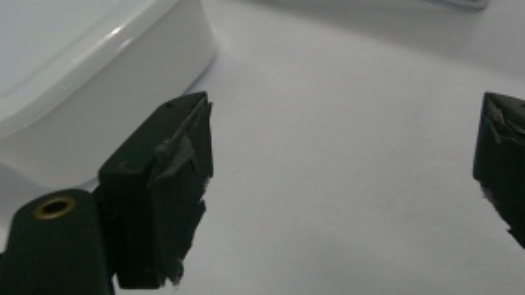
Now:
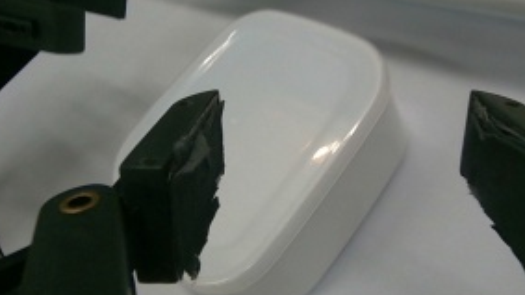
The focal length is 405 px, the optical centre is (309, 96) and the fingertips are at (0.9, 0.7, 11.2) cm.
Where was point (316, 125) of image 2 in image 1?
[111, 1]
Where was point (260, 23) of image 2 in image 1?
out of view
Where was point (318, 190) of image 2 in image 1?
[102, 51]
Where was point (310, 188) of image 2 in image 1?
[93, 49]
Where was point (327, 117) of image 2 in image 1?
out of view
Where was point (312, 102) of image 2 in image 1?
out of view
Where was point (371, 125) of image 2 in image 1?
[170, 4]
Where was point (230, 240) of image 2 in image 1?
out of view
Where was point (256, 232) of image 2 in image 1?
[30, 84]
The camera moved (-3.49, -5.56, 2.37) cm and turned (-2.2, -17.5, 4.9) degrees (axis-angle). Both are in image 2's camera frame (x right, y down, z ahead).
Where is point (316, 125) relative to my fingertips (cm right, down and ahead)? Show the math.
Match in image 1: (111, 1)
Lens distortion: small
With the camera's turn undone = (111, 1) rotated by (2.2, 17.5, -4.9) degrees = (240, 5)
Shift in y = 5 - 125 = -120 px
Pixels from centre = 5 - 96 = -91 px
Depth = (focal length × move down - pixels from centre × move ahead) / shift = (405 × (-5.56) - (-91) × 2.37) / (-120) = (-2251.8 - (-215.67)) / (-120) = -2036.13 / (-120) = 17.0 cm
Right of the camera = (x - centre x) × depth / focal length = (316 - 309) × 17.0 / 405 = 0.3 cm
Down from the camera = (y - centre y) × depth / focal length = (125 - 96) × 17.0 / 405 = 1.2 cm
Offset = (right, down, depth) - fingertips = (0.3, 1.2, 17.0) - (0.9, 0.7, 11.2) = (-0.6, 0.5, 5.8) cm
Between the fingers? no
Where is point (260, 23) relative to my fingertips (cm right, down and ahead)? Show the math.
Match in image 1: out of view, so can't triangulate
Depth by eye ≈ 22.0 cm
Right of the camera = (x - centre x) × depth / focal length = (260 - 309) × 22.0 / 405 = -2.7 cm
Down from the camera = (y - centre y) × depth / focal length = (23 - 96) × 22.0 / 405 = -4.0 cm
Offset = (right, down, depth) - fingertips = (-2.7, -4.0, 22.0) - (0.9, 0.7, 11.2) = (-3.6, -4.7, 10.8) cm
Between the fingers? no
